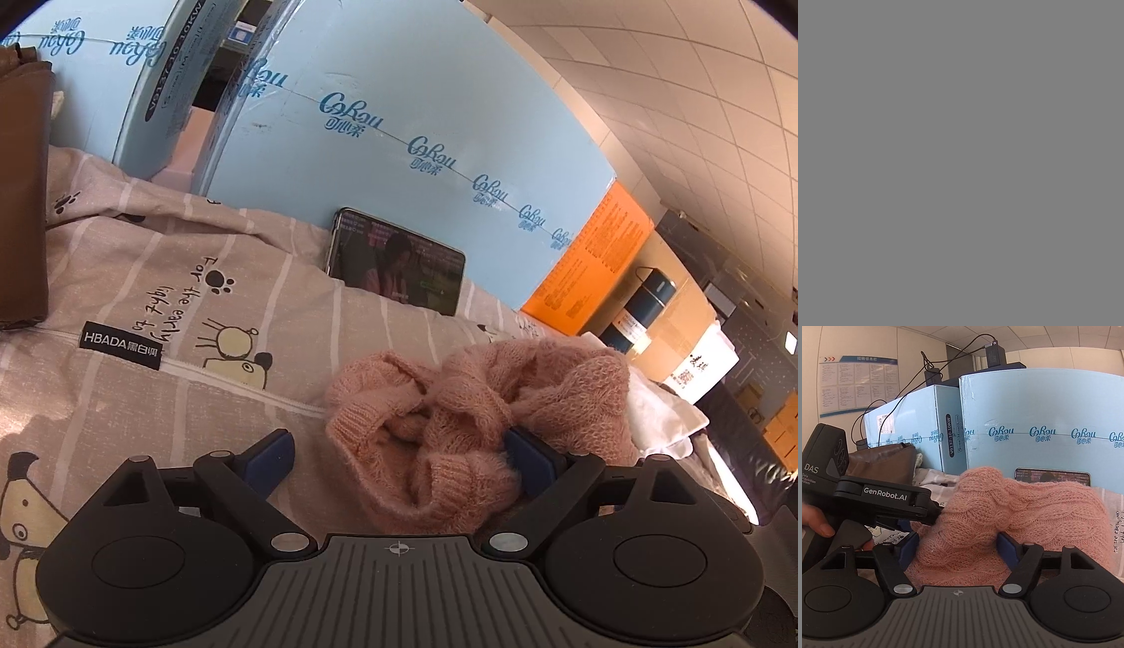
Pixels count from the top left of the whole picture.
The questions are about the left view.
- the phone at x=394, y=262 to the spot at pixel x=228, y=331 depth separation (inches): 5.6
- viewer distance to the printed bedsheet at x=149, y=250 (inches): 7.2
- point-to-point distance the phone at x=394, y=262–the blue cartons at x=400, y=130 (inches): 4.8
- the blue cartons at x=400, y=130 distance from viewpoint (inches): 10.9
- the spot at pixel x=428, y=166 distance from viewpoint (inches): 12.3
